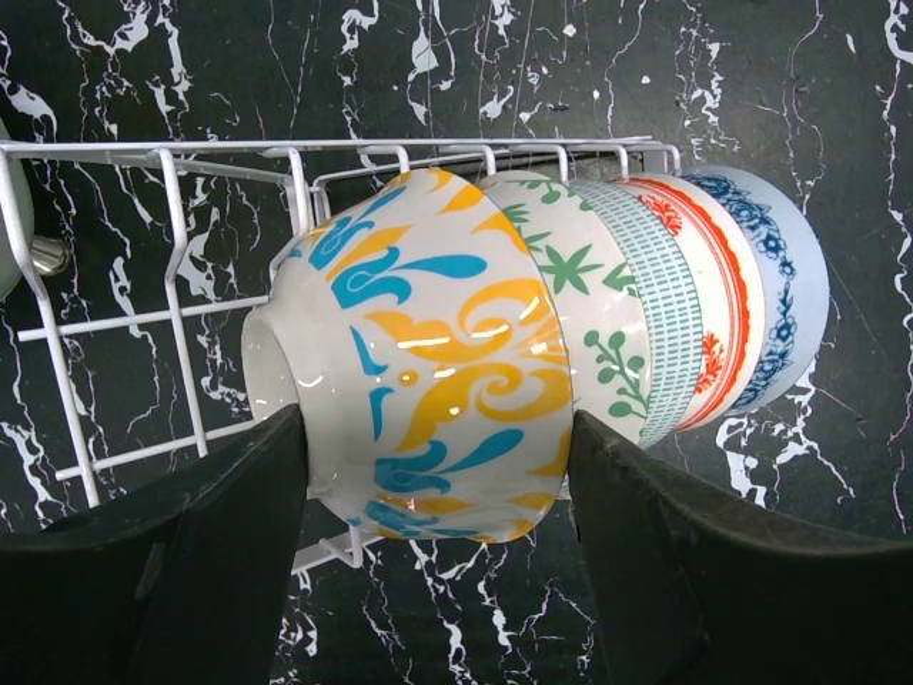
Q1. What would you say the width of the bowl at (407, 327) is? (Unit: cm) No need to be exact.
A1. 7 cm

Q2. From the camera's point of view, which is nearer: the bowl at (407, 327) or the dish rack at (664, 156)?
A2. the bowl

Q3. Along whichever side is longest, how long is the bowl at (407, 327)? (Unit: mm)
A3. 102 mm

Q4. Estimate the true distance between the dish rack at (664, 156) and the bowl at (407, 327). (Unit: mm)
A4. 226 mm

